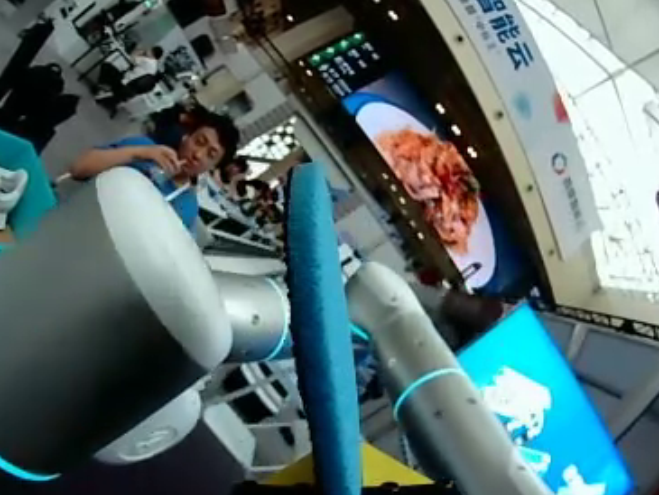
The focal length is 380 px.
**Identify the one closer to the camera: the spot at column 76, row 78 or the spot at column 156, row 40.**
The spot at column 76, row 78.

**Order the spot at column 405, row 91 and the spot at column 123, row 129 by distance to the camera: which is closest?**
The spot at column 123, row 129.

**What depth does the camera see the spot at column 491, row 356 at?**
1.32 m.

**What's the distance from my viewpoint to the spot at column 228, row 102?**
6.70 m.

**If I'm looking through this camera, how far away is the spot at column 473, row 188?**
5.84 m.

